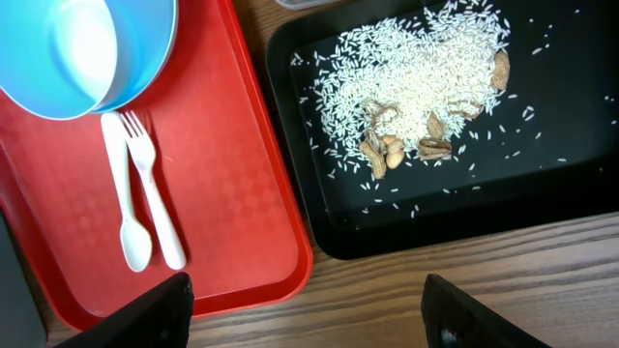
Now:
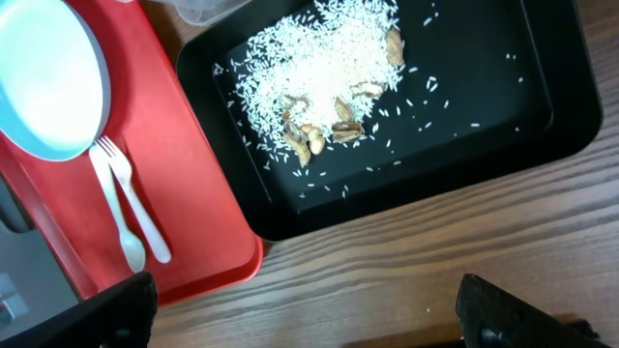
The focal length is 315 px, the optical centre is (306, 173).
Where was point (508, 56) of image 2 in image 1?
[606, 98]
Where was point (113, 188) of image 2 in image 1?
[126, 174]
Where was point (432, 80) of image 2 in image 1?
[529, 110]
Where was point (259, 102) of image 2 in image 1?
[338, 104]
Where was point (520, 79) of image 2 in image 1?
[613, 122]
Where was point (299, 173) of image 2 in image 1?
[367, 186]
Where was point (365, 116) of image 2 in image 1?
[453, 136]
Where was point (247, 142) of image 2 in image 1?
[313, 145]
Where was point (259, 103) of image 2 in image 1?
[338, 105]
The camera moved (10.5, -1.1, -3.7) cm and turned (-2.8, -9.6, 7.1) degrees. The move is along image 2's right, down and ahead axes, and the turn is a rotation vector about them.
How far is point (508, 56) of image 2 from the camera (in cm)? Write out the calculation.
Match in image 1: (606, 98)
Lens distortion: small
With the camera's turn undone = (606, 98) rotated by (2.8, 9.6, -7.1) degrees = (718, 15)
Shift in x = 718 - 508 = 210 px
Pixels from centre = 718 - 306 = 412 px
Depth = (focal length × move right - pixels from centre × move ahead) / shift = (315 × 10.5 - 412 × (-3.7)) / 210 = (3307.5 - (-1524.4)) / 210 = 4831.9 / 210 = 23.0 cm
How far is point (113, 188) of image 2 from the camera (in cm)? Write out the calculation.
Match in image 1: (126, 174)
Lens distortion: small
With the camera's turn undone = (126, 174) rotated by (2.8, 9.6, -7.1) degrees = (191, 177)
Shift in x = 191 - 113 = 78 px
Pixels from centre = 191 - 306 = -115 px
Depth = (focal length × move right - pixels from centre × move ahead) / shift = (315 × 10.5 - (-115) × (-3.7)) / 78 = (3307.5 - 425.5) / 78 = 2882 / 78 = 36.9 cm
